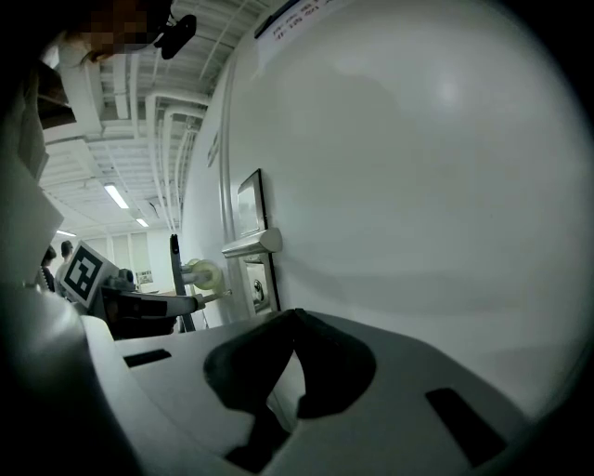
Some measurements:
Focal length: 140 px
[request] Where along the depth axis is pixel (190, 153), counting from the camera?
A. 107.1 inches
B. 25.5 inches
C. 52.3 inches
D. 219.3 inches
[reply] C. 52.3 inches
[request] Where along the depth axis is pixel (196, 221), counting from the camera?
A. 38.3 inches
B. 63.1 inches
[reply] A. 38.3 inches
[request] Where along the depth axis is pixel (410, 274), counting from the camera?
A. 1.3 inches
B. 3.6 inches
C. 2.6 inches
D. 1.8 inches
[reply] B. 3.6 inches
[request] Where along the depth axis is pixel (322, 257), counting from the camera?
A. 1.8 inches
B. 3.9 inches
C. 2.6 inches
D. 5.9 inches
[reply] D. 5.9 inches
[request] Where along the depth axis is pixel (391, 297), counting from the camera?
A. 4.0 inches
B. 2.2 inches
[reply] A. 4.0 inches
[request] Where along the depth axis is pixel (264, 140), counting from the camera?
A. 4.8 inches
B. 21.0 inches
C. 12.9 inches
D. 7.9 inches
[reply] D. 7.9 inches
